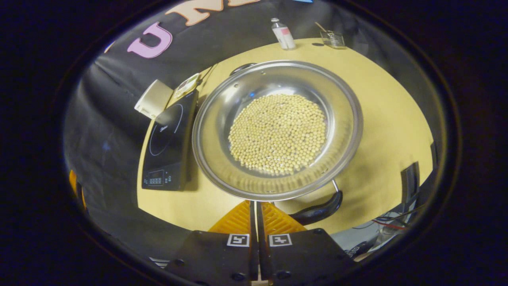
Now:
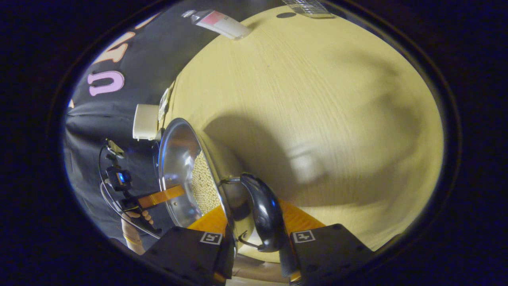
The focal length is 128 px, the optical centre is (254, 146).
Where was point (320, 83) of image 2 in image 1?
[343, 71]
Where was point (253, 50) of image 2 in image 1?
[302, 56]
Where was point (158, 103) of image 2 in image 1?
[175, 86]
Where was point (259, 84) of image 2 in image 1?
hidden
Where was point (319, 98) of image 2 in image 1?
[344, 75]
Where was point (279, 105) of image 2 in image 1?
hidden
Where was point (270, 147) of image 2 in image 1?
hidden
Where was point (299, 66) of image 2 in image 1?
[332, 65]
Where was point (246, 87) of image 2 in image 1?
hidden
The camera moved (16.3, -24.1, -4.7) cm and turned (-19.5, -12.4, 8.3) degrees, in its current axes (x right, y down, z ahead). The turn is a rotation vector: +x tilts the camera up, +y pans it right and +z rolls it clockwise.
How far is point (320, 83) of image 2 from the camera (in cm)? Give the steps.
Match in image 1: (343, 71)
Lens distortion: too large to triangulate
Depth ≈ 12.9 cm
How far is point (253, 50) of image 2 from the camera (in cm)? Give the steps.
Match in image 1: (302, 56)
Lens distortion: too large to triangulate
Depth ≈ 18.8 cm
